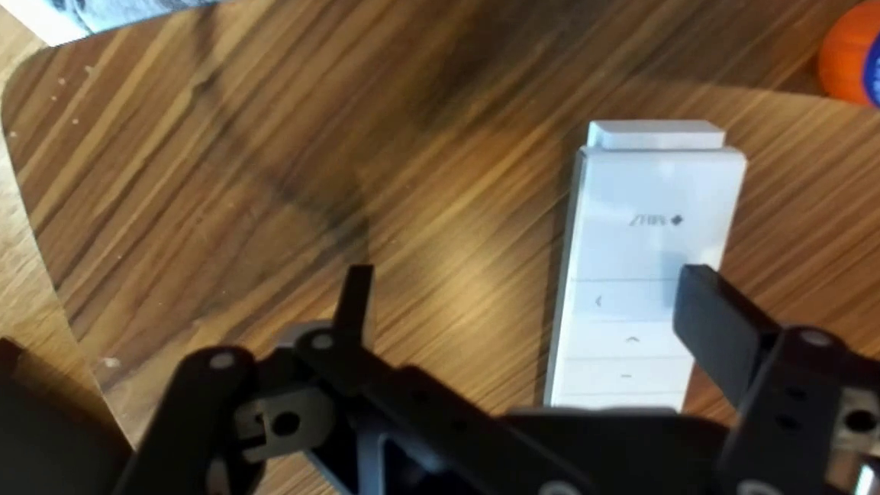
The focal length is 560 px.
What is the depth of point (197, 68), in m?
0.153
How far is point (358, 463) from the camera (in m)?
0.100
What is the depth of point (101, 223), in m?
0.171
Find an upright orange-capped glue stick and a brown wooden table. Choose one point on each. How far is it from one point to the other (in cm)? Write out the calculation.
Upright orange-capped glue stick: pixel (857, 53), depth ≈ 13.8 cm
Brown wooden table: pixel (449, 197), depth ≈ 16.9 cm
Gap in the image plane ≈ 10.5 cm
Depth gap = 16.9 - 13.8 = 3.1 cm
Distance = sqrt(gap in the image plane^2 + depth gap^2) = sqrt(10.5^2 + 3.1^2) = 10.9 cm
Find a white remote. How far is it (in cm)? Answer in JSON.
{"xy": [639, 250], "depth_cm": 15.8}
